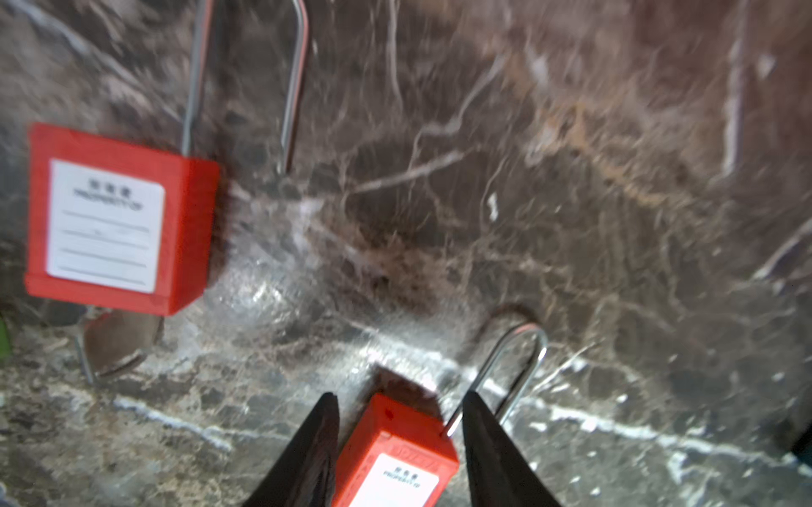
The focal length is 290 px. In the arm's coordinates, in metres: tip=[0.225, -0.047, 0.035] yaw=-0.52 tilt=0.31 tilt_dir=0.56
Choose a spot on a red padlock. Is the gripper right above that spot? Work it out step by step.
Red padlock: pixel (122, 201)
Where the gripper would land: (385, 358)
Gap right in the image ≈ -0.075 m
Gap up in the image ≈ 0.064 m
Image right, in the arm's axes = (cos(yaw), sin(yaw)) = (cos(-0.52), sin(-0.52)) = (0.868, -0.497)
Image up, in the arm's axes = (-sin(yaw), cos(yaw)) = (0.497, 0.868)
Move = gap right × image right + gap up × image up = -0.075 × (0.868, -0.497) + 0.064 × (0.497, 0.868) = (-0.033, 0.093) m
New position = tip + move = (0.225, -0.047) + (-0.033, 0.093) = (0.192, 0.046) m
Length of the move = √((-0.033)² + 0.093²) = 0.099 m
Lined up (within 0.02 m)? 0.099 ≥ 0.02, so no
